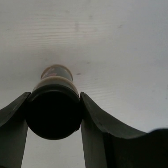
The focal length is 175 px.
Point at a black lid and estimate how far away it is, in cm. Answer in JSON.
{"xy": [53, 112], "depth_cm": 12.1}
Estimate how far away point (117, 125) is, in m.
0.080
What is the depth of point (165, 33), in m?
0.255
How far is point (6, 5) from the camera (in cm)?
23.9
